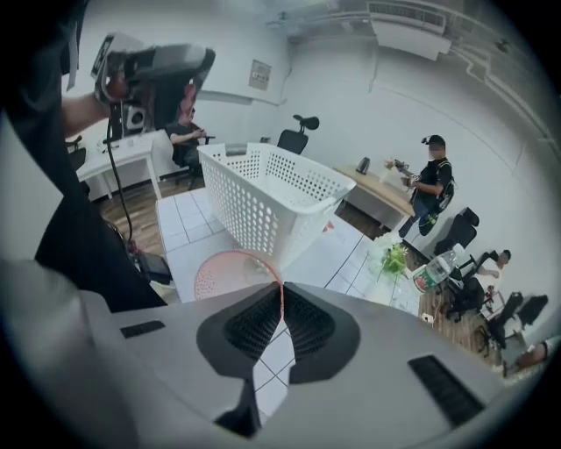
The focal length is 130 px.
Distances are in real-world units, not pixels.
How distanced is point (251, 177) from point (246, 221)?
284 millimetres

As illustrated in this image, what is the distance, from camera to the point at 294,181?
427 millimetres

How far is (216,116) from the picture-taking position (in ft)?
6.148

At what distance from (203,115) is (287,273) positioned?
2.744m

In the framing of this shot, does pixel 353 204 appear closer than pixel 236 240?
No

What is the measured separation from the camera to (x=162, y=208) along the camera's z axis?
37.2 centimetres

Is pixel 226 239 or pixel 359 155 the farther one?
pixel 359 155

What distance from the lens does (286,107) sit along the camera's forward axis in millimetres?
2462

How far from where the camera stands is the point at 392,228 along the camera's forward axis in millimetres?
2043

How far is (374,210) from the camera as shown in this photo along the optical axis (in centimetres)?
217.3

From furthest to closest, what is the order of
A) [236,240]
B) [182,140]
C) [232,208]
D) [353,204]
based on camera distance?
[353,204], [182,140], [236,240], [232,208]

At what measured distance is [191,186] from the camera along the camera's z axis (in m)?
1.807

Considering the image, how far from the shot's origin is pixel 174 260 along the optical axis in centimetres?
26.3

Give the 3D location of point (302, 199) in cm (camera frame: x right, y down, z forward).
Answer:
(6.2, -6.6, 42.7)

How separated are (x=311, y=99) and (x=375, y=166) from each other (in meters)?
1.789

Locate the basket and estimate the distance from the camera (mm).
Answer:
(264, 210), 191 mm

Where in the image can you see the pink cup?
[220, 274]

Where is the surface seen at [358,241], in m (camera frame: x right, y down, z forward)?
(0.281, 0.083, 0.459)

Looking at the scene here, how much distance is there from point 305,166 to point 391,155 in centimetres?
222.3
